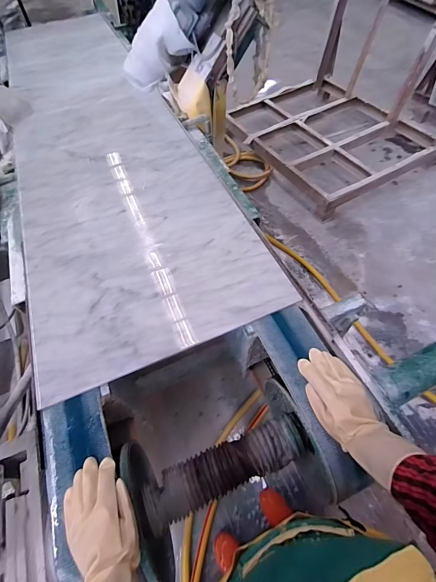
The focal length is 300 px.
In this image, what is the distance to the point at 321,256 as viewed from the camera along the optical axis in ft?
5.632

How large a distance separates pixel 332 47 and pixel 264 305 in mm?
2452

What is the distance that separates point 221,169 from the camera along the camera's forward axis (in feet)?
3.187

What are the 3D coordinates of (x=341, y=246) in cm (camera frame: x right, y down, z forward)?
(70.7, -25.3, 174.4)

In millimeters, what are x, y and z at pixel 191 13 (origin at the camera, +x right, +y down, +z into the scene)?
(-98, -1047, 1112)

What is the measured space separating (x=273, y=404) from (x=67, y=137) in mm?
1168

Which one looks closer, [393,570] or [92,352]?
[393,570]

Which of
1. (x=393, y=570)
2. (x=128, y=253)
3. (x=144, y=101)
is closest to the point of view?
(x=393, y=570)

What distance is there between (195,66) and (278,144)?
1.115m

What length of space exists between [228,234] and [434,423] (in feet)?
3.833

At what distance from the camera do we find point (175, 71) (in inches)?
52.04

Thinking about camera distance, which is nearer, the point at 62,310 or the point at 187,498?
the point at 187,498

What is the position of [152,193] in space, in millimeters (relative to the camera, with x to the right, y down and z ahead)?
(-205, -305, 939)

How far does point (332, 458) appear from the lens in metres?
0.558

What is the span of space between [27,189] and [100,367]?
0.682 m

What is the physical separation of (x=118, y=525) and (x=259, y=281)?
0.524 m

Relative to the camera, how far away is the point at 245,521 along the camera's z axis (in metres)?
1.074

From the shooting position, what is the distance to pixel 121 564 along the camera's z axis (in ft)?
1.443

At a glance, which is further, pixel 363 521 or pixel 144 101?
pixel 144 101

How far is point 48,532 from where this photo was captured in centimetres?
51.8

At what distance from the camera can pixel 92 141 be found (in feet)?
3.516

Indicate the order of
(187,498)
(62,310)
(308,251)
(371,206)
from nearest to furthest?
(187,498), (62,310), (308,251), (371,206)

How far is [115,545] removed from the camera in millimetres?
448
